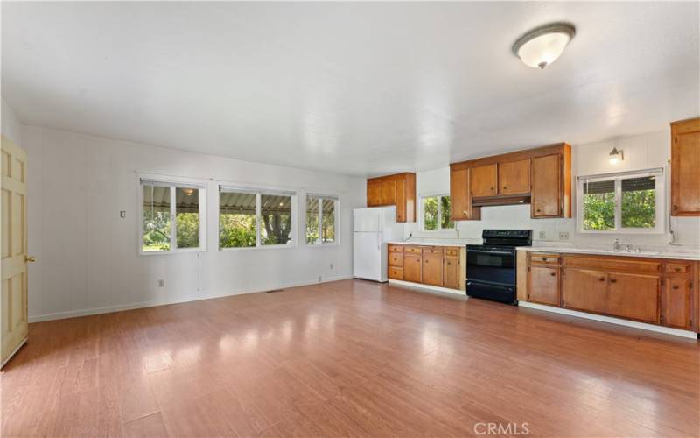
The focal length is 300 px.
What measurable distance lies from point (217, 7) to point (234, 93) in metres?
1.18

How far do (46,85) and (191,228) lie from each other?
2.76m

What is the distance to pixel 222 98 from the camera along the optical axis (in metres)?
2.97

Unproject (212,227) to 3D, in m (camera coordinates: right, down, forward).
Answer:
(-2.38, 0.14, 5.25)

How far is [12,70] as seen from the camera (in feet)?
7.92

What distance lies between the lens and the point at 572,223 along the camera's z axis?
4660 millimetres

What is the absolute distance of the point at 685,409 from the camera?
205cm

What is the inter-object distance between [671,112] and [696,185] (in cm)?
91

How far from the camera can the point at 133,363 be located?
277 cm

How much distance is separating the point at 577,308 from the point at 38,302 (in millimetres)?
7047

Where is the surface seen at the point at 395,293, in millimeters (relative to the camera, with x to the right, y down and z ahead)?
(842, 1382, 5680)

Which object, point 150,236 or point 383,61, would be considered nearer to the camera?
point 383,61

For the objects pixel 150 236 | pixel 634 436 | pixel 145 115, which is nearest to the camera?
pixel 634 436

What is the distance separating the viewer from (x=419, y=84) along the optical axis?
2680 mm

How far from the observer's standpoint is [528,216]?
201 inches

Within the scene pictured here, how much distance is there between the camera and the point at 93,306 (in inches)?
165

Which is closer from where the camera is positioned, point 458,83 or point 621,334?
point 458,83

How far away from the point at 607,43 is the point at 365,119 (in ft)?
7.07

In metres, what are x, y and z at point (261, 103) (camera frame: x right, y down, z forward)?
(-0.90, -1.17, 3.09)

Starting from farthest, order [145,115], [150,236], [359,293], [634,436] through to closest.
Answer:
[359,293] > [150,236] > [145,115] > [634,436]

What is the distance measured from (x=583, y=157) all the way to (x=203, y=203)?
19.9ft

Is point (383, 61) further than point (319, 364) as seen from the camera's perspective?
No

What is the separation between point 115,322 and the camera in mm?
3877
